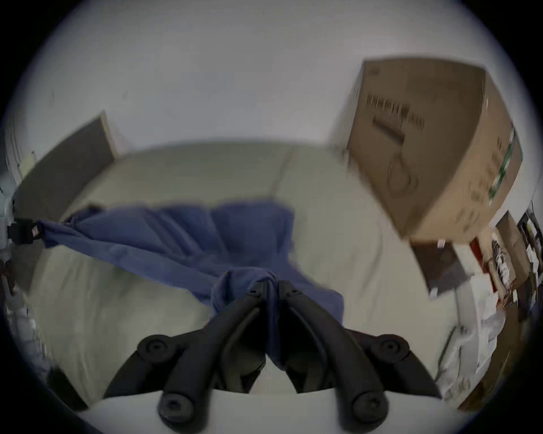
Tell me the distance between the camera and the surface at (x=307, y=132). I need it in centimeters.
Answer: Roughly 70.1 cm from the viewpoint.
What's the distance to the surface at (x=390, y=136) from the camera position? I need it in centimeters.
Answer: 37.1 cm, roughly.
depth from camera for the surface at (x=260, y=170)
I need it in centimeters.
Answer: Close to 44.1 cm.
Of the surface at (x=278, y=262) and the surface at (x=210, y=116), which has the smaller depth?
Answer: The surface at (x=278, y=262), I think.
Which is nearer to us in this shot, the surface at (x=348, y=263) or the surface at (x=270, y=75)?
Answer: Going with the surface at (x=348, y=263).
If I drew a straight line from the surface at (x=390, y=136) to the surface at (x=270, y=75), how long would it be? I need it in centimeters.
Answer: It comes to 53.4 cm.
